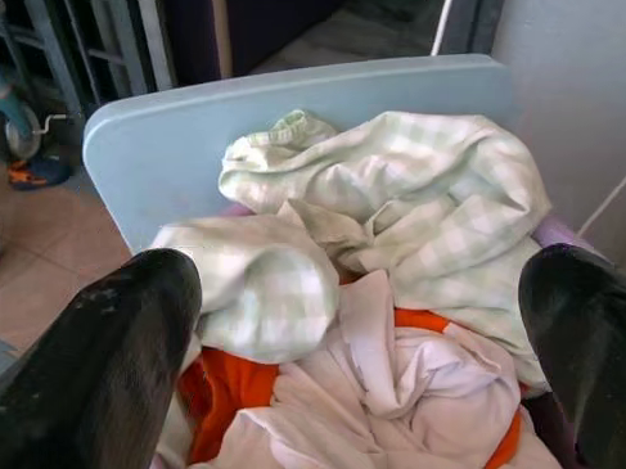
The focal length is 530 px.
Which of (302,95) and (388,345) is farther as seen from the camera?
(302,95)

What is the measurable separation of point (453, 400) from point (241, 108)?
26.3 centimetres

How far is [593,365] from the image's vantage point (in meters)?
0.08

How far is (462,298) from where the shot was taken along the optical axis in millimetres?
353

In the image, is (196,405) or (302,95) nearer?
(196,405)

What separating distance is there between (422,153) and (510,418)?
7.38 inches

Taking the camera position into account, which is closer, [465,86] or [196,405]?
[196,405]

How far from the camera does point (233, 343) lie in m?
0.29

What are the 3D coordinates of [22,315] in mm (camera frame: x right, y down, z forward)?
(-566, 158, 1024)

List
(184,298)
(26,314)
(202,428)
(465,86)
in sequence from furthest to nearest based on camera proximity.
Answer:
1. (26,314)
2. (465,86)
3. (202,428)
4. (184,298)

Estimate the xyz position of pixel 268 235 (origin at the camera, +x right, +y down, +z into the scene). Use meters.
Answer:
(-0.025, 0.001, 0.288)

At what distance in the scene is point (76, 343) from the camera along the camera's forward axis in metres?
0.07

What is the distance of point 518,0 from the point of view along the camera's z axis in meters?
0.75

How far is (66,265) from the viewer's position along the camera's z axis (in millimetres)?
1106

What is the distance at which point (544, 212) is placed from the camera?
0.34 metres

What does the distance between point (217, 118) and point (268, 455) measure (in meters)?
0.25

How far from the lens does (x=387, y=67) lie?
0.43 m

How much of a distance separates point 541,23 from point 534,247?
1.762 ft

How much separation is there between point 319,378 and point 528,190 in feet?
0.60

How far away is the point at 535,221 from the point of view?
339 mm

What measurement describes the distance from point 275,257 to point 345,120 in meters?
0.20

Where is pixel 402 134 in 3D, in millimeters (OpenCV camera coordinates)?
(66, -73, 380)

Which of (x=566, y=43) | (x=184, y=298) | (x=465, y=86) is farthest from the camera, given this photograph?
(x=566, y=43)
